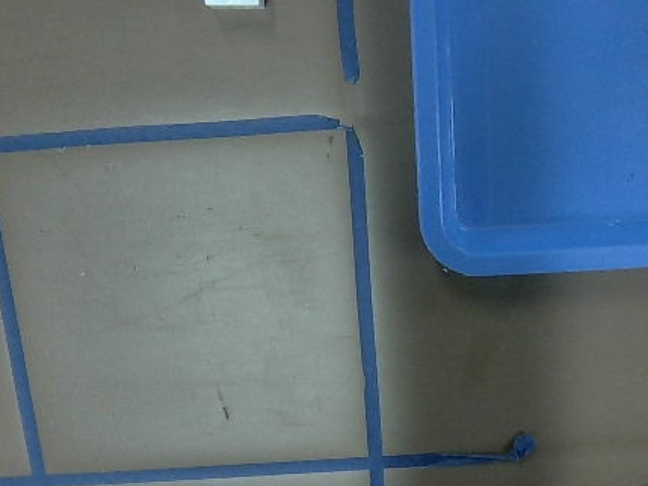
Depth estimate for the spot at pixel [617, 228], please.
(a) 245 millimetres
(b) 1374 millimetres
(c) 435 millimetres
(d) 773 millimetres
c
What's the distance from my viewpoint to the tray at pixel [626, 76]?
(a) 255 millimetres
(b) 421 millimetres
b
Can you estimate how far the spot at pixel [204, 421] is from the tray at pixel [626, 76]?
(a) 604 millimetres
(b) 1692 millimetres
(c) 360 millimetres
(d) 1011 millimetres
c
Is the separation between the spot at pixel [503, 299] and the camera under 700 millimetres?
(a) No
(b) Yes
b
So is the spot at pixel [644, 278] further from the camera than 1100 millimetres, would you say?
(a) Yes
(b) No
b
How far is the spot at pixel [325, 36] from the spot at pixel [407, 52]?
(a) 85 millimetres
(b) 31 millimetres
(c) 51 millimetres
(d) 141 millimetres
c
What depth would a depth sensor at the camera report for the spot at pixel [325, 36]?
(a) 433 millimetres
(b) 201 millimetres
a
